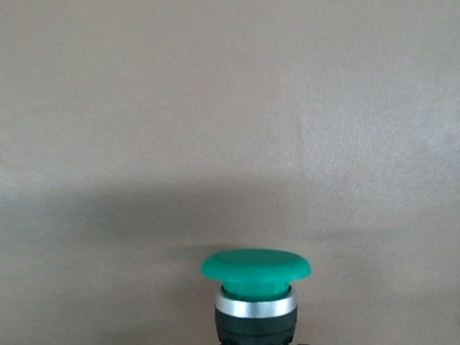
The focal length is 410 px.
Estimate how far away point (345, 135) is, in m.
0.197
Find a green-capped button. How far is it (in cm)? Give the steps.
Location: (253, 274)
Opposite edges: (203, 274), (309, 274)
Size in the image = 309 − 203 = 106 px
Physical size ≈ 3.7 cm
Depth = focal length × physical size / size in the image = 410 × 3.7 / 106 = 14.3 cm
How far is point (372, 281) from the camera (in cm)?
20.6
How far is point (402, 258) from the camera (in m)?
0.206
